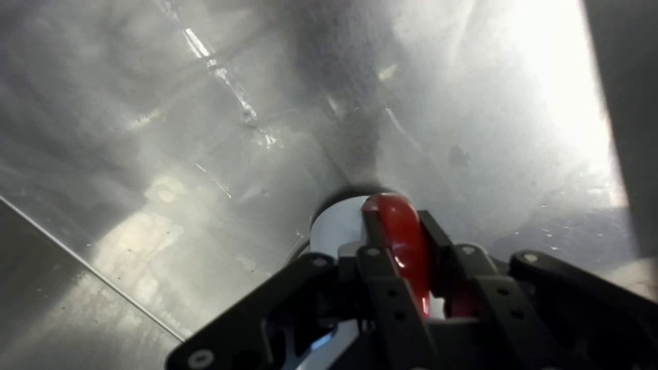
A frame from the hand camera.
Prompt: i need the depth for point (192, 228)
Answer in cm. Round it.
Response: Roughly 24 centimetres.

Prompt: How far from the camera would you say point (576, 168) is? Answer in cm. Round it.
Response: Roughly 23 centimetres.

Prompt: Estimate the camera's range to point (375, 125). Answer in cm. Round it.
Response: Roughly 21 centimetres.

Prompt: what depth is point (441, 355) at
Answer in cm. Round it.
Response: Roughly 8 centimetres.

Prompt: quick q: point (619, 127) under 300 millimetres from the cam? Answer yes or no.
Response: Yes.

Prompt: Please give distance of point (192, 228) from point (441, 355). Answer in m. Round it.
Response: Roughly 0.20 metres.

